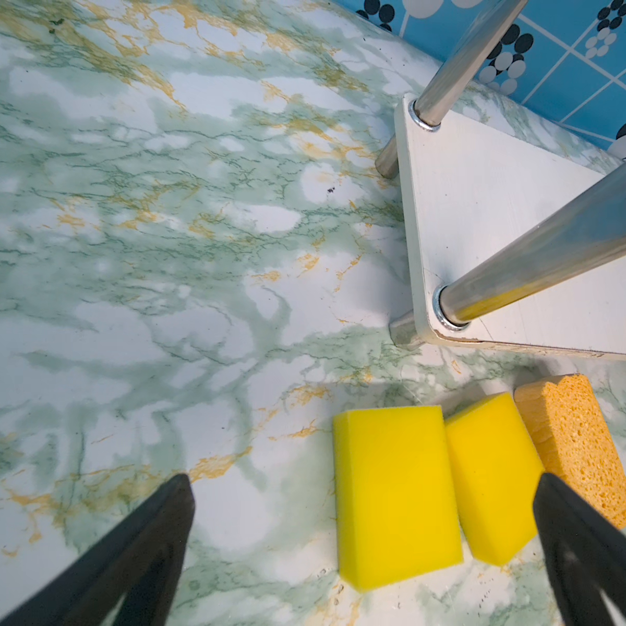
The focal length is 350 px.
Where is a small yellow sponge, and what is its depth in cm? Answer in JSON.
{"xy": [397, 520], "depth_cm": 20.4}
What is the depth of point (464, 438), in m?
0.246
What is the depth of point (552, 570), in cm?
8.5
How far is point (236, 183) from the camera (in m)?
0.270
